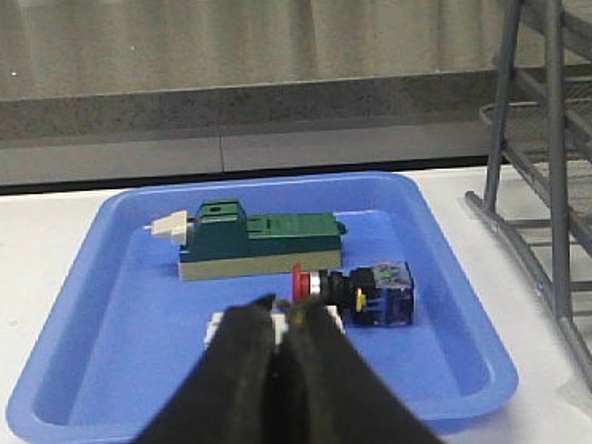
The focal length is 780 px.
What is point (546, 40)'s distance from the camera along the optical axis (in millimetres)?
450

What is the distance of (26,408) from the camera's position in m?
0.405

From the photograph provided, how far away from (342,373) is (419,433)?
15mm

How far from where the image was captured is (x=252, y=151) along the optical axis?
2.485 ft

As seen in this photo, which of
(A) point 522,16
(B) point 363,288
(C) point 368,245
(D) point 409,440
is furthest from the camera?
(C) point 368,245

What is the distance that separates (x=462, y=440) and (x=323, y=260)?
196 mm

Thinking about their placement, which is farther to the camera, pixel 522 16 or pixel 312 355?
pixel 522 16

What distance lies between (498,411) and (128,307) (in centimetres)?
25.5

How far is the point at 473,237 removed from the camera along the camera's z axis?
0.623m

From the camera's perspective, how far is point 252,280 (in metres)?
0.572

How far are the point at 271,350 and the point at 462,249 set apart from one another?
513mm

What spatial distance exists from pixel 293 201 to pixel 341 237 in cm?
11.2

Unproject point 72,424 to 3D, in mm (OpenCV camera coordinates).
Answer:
(-122, 110, 430)

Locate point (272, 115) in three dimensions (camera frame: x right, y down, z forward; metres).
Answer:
(-0.022, -0.102, 0.738)

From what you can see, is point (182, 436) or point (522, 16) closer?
point (182, 436)

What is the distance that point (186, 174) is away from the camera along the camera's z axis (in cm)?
76.6

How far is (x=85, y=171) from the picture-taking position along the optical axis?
0.760m

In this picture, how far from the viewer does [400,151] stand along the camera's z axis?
0.760 meters

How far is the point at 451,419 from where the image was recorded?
1.265ft

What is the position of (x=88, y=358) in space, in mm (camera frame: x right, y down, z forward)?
(-128, 84, 484)

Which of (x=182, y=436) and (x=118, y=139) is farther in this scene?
(x=118, y=139)

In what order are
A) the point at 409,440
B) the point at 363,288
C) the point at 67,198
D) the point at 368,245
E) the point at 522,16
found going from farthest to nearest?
the point at 67,198
the point at 368,245
the point at 522,16
the point at 363,288
the point at 409,440

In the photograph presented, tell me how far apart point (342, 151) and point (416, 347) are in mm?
312
